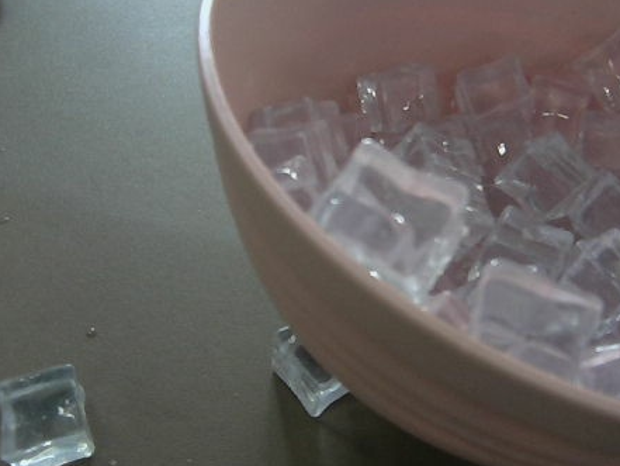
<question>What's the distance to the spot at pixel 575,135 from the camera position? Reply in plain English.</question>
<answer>24.2cm, roughly.</answer>
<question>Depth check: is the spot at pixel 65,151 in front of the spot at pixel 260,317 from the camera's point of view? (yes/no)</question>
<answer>no</answer>
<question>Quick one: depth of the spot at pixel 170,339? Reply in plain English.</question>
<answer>Roughly 22.3cm.</answer>
